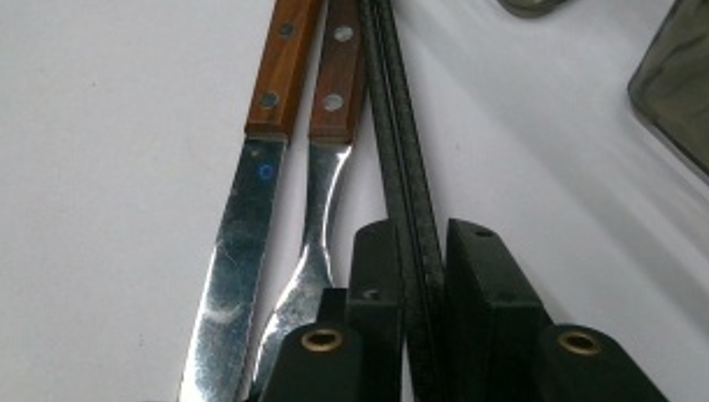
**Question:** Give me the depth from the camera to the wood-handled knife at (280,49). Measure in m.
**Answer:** Approx. 0.160 meters.

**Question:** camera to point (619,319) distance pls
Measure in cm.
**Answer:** Approx. 11.5 centimeters.

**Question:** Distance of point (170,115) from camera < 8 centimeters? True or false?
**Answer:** False.

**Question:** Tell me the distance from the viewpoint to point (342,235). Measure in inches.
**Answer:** Approx. 5.3 inches.

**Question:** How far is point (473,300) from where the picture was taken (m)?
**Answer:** Approx. 0.076 meters.

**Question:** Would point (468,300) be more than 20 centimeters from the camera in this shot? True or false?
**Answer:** False.

